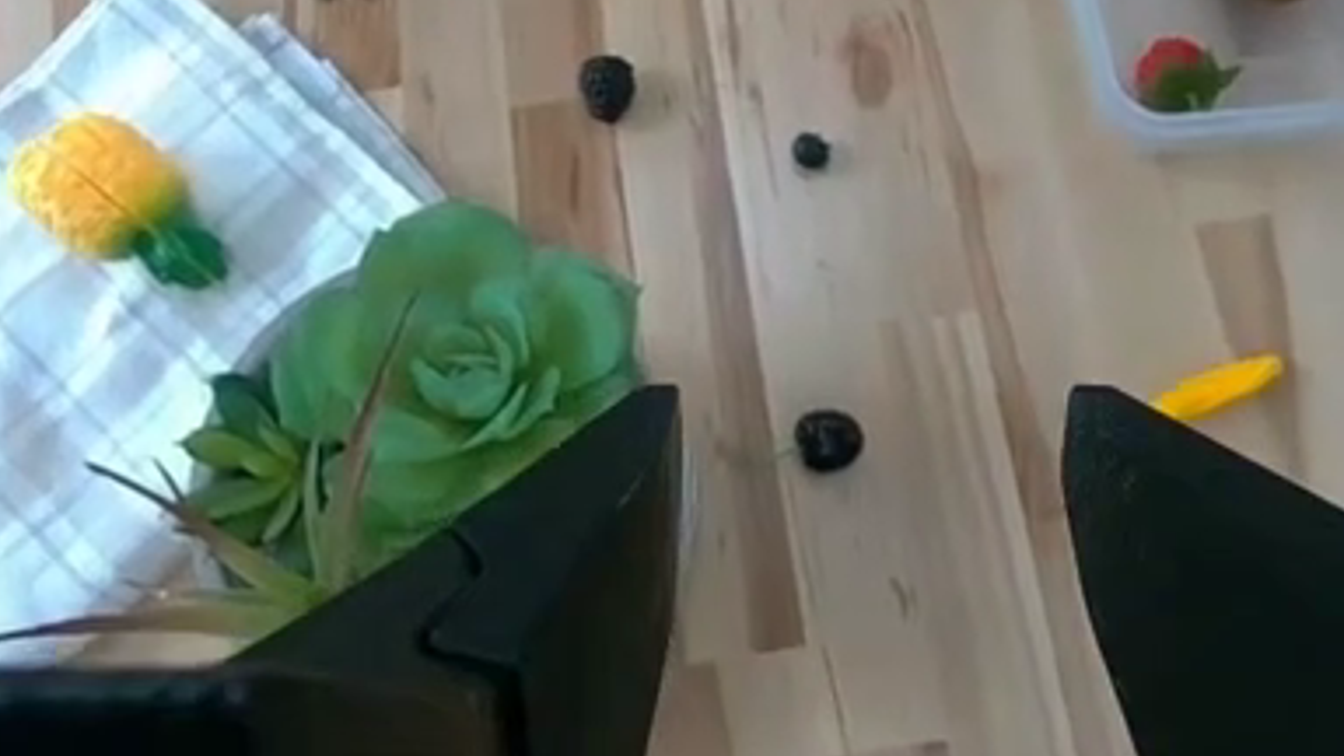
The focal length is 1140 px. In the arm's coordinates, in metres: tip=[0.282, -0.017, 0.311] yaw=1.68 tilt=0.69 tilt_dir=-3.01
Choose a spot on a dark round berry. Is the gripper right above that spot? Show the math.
Dark round berry: pixel (827, 432)
Where the gripper would land: (840, 596)
Offset right in the image: about -0.004 m
Offset up in the image: about 0.058 m
Image right, in the arm's axes = (cos(yaw), sin(yaw)) = (cos(1.68), sin(1.68)) = (-0.109, 0.994)
Image up, in the arm's axes = (-sin(yaw), cos(yaw)) = (-0.994, -0.109)
Move = offset right * image right + offset up * image up = -0.004 * (-0.109, 0.994) + 0.058 * (-0.994, -0.109) = (-0.057, -0.010) m
Target = tip + move = (0.282, -0.017) + (-0.057, -0.010) = (0.225, -0.027) m
Distance to move = sqrt((-0.057)^2 + (-0.010)^2) = 0.058 m
Lined up (within 0.02 m)? 0.058 >= 0.02, so no
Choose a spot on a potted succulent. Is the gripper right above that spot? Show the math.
Potted succulent: pixel (446, 362)
Where the gripper would land: (840, 596)
Offset right in the image: about -0.104 m
Offset up in the image: about 0.053 m
Image right, in the arm's axes = (cos(yaw), sin(yaw)) = (cos(1.68), sin(1.68)) = (-0.109, 0.994)
Image up, in the arm's axes = (-sin(yaw), cos(yaw)) = (-0.994, -0.109)
Move = offset right * image right + offset up * image up = -0.104 * (-0.109, 0.994) + 0.053 * (-0.994, -0.109) = (-0.041, -0.109) m
Target = tip + move = (0.282, -0.017) + (-0.041, -0.109) = (0.241, -0.126) m
Distance to move = sqrt((-0.041)^2 + (-0.109)^2) = 0.116 m
Lined up (within 0.02 m)? 0.116 >= 0.02, so no
